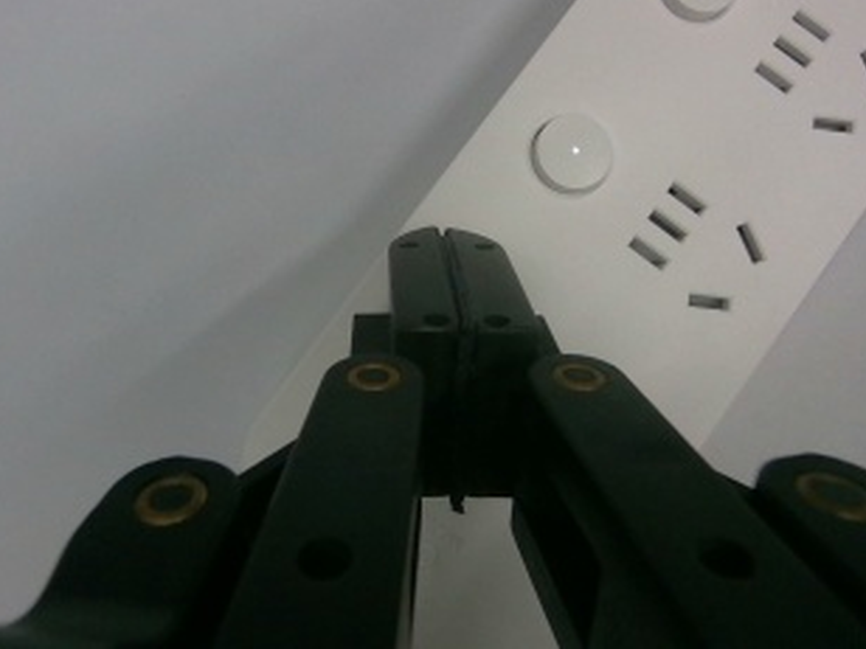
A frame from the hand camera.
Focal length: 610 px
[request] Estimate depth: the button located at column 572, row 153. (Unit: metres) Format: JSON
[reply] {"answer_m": 0.115}
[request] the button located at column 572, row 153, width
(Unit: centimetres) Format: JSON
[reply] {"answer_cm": 1.5}
